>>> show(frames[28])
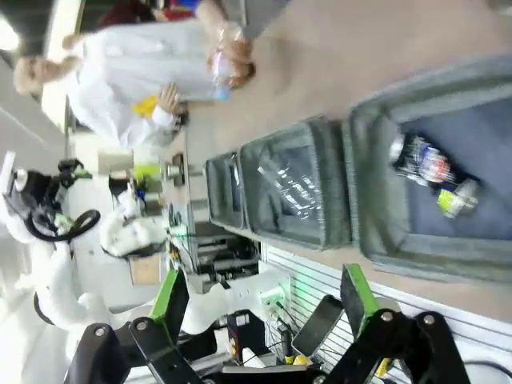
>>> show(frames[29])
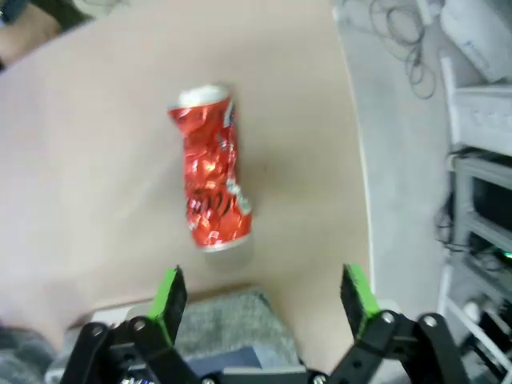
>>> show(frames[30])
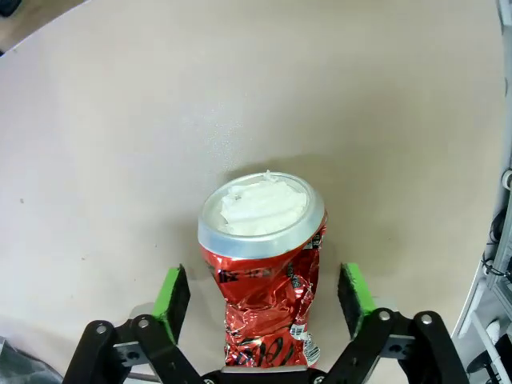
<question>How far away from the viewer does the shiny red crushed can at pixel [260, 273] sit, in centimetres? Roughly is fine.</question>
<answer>about 11 centimeters</answer>
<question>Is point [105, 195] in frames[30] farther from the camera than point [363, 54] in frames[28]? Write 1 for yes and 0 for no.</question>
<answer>0</answer>
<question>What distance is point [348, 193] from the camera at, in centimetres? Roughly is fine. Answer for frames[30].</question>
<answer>about 14 centimeters</answer>
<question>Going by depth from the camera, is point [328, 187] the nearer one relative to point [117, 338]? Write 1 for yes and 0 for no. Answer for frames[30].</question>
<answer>0</answer>
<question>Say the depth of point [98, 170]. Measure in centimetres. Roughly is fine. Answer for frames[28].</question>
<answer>about 501 centimeters</answer>
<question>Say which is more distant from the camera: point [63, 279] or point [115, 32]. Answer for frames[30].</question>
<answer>point [63, 279]</answer>
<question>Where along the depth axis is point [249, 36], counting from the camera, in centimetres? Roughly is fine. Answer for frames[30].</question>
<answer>about 11 centimeters</answer>
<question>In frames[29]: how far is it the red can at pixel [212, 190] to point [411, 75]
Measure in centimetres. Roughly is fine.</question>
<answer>about 123 centimeters</answer>
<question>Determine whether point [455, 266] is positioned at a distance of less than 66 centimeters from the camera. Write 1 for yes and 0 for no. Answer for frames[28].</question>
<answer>1</answer>
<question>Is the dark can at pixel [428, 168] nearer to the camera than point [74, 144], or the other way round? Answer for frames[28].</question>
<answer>the dark can at pixel [428, 168]</answer>
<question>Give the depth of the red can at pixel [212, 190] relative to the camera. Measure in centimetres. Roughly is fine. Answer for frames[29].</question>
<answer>about 23 centimeters</answer>
